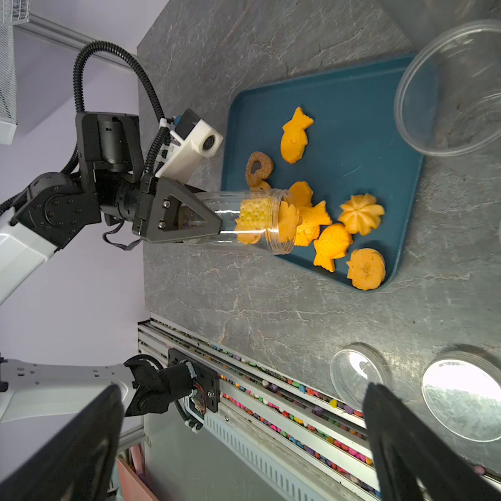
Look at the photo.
Quick one: gripper-relative move to the blue tray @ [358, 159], all three components?

I'd say 12.7 cm to the right, 2.6 cm up and 26.0 cm forward.

